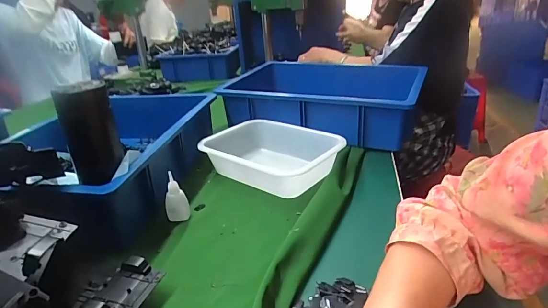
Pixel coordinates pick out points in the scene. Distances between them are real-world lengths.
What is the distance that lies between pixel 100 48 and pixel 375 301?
75.74 inches

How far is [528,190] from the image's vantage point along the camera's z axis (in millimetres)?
281

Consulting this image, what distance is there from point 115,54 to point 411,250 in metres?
1.669

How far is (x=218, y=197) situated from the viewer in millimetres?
621

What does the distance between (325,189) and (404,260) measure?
0.855ft

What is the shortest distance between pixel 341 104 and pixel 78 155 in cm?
47.2

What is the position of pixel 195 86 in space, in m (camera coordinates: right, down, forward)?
(-0.302, -0.259, 1.376)

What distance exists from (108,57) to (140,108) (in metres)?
0.959

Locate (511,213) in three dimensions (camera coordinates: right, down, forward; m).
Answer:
(0.195, 0.049, 0.295)

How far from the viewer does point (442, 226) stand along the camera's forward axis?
323 millimetres

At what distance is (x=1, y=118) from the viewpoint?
0.828 m

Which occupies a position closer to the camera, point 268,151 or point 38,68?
point 268,151

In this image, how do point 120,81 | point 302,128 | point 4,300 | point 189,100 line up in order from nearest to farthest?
point 4,300 → point 302,128 → point 189,100 → point 120,81

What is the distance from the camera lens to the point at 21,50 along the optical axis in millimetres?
1463

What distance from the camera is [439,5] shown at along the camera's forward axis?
1.009m

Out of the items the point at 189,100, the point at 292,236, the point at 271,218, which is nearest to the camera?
the point at 292,236

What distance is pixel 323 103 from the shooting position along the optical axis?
0.737m

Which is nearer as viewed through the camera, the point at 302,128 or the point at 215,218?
the point at 215,218

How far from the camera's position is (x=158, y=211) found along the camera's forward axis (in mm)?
554

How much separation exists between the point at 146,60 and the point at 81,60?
15.06 inches

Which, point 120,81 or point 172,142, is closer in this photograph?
point 172,142

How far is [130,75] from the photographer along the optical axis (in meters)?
1.513

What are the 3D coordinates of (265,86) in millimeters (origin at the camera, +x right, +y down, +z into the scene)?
(-18, -148, 793)
